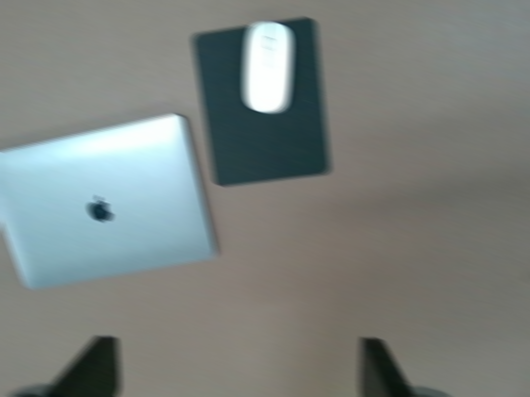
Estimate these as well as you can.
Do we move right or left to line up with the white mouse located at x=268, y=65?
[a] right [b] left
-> a
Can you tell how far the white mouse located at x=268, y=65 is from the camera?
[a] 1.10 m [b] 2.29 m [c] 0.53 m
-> c
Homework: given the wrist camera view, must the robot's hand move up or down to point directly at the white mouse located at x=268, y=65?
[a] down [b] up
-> b
